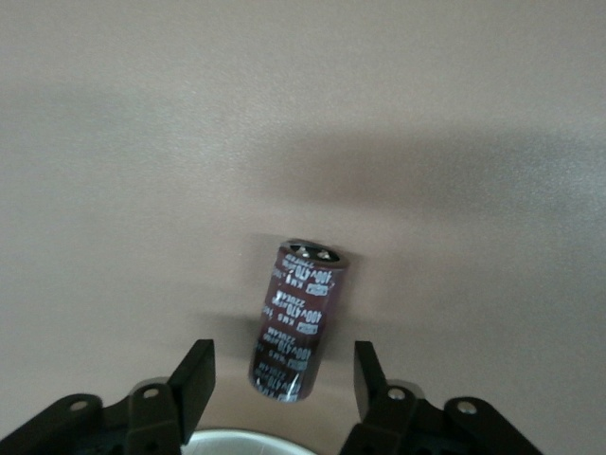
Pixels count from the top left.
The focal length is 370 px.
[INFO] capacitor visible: 1
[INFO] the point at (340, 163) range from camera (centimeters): 15.4
